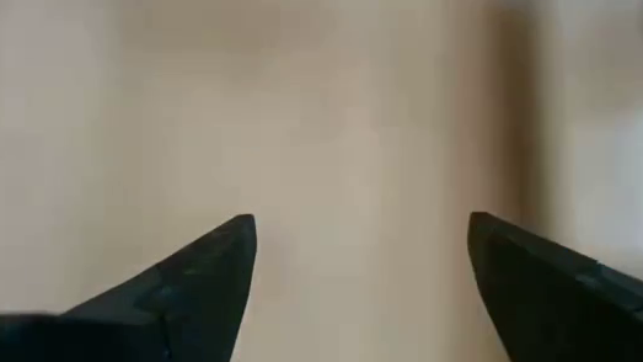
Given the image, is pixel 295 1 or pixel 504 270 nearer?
pixel 504 270

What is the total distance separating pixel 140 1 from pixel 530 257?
206 millimetres

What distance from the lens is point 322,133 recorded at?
0.728 ft

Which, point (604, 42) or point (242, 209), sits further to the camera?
point (604, 42)

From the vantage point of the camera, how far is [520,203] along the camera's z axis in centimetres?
26.4

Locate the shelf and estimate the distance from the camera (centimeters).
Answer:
(364,245), 22.2 centimeters

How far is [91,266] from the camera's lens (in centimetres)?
17.7

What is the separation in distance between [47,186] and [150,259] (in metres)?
0.06

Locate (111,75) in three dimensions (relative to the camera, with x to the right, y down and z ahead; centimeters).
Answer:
(-10.1, -5.0, 18.8)

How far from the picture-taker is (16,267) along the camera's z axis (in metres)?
0.17

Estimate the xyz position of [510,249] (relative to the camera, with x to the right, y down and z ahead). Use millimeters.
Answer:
(40, 14, 85)

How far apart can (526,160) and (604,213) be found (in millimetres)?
59

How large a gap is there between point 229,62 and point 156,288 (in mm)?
165

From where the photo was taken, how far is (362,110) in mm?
232

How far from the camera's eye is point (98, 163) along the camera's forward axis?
7.18 inches

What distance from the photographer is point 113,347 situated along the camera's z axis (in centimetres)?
4.9

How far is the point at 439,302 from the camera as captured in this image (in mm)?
234
